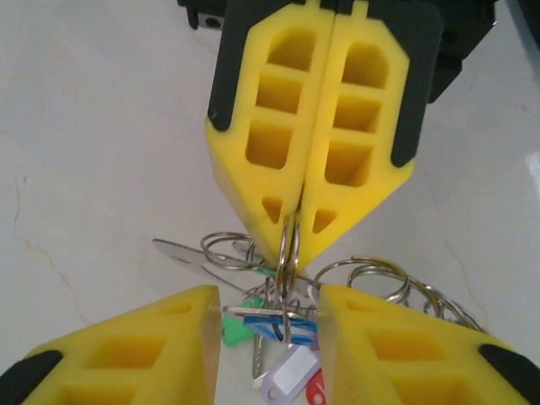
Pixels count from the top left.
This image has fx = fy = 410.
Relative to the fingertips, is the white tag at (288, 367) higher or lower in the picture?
In the picture, the white tag at (288, 367) appears lower than the fingertips.
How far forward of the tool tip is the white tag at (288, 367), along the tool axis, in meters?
Approximately 0.110 m.
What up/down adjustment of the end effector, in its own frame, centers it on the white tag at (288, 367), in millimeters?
Move 169 mm down.
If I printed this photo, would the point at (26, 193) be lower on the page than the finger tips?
No.
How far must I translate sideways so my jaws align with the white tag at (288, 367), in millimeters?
Something like 15 mm to the right.
